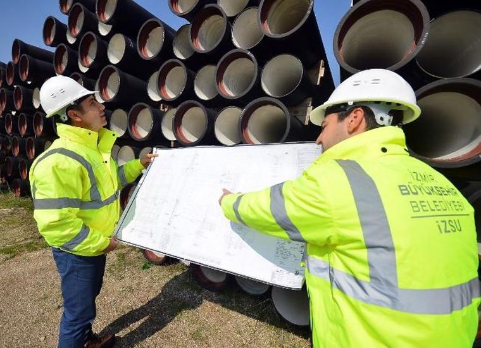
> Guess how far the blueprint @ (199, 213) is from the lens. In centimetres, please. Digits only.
135.8
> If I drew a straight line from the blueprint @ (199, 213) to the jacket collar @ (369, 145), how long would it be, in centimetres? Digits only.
83.4
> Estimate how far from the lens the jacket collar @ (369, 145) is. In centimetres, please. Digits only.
81.0
